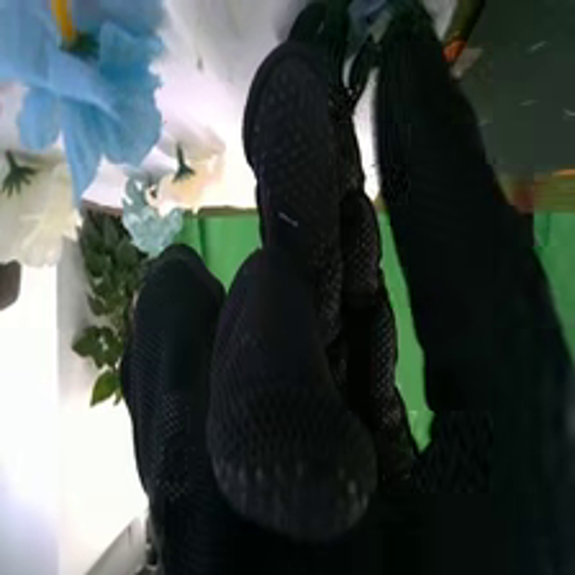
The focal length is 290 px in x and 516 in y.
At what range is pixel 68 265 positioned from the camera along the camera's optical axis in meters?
2.412

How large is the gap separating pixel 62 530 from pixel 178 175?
3.126 metres

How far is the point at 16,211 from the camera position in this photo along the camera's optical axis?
0.178m

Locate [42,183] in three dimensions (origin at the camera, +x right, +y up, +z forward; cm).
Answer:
(-15.8, 3.6, 18.3)

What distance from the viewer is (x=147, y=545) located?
3.109 metres

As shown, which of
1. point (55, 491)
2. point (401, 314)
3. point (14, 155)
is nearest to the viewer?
point (14, 155)

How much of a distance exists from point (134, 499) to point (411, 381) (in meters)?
3.144

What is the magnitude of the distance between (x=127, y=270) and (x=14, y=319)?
2.787ft

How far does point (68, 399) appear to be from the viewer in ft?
7.973

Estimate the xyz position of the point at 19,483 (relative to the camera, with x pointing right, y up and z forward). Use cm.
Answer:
(-219.8, -90.5, 233.7)

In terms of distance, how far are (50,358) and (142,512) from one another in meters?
1.423

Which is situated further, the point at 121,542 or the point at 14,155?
the point at 121,542

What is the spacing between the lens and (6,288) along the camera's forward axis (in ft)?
5.564

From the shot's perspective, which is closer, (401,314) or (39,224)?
(39,224)

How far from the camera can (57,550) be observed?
2349 mm

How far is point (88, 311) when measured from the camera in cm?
258.9

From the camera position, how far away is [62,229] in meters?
0.197

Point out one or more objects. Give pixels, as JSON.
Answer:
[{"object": "large blue flower", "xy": [96, 83]}]
